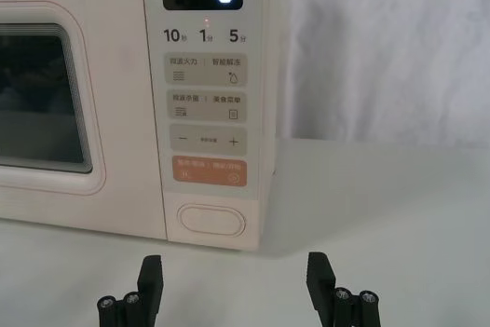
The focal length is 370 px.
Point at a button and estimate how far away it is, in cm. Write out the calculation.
Pixel: (219, 220)
Edges: (177, 216), (244, 223)
Size in pixels = √((244 - 177)² + (223 - 216)²) = 67 px
Physical size ≈ 5.7 cm
Depth = focal length × physical size / size in pixels = 370 × 5.7 / 67 = 31.5 cm
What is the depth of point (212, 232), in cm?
31.1
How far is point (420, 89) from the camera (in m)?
0.576
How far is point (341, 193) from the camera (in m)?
0.416
